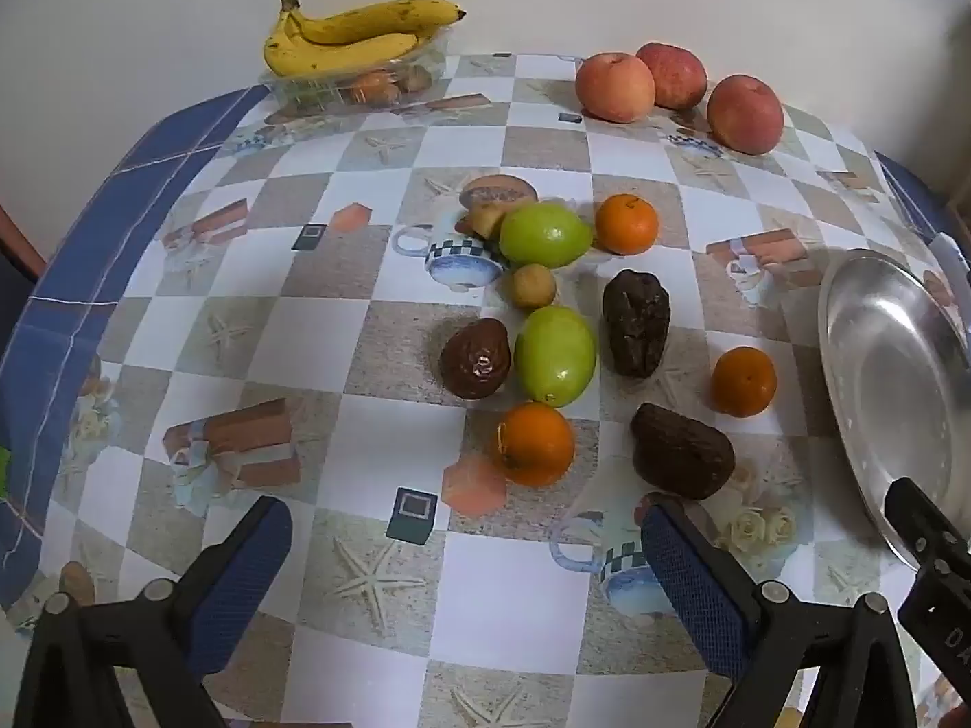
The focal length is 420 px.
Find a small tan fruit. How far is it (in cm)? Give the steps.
Pixel: (533, 282)
Opposite edges: (512, 287), (555, 285)
Size in the image = √((555 - 512)² + (287 - 285)²) = 43 px
Physical size ≈ 2.3 cm
Distance = focal length · physical size / size in the image = 420 · 2.3 / 43 = 22.5 cm
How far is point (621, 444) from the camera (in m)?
0.193
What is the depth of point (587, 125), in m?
0.304
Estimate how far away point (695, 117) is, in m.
0.319
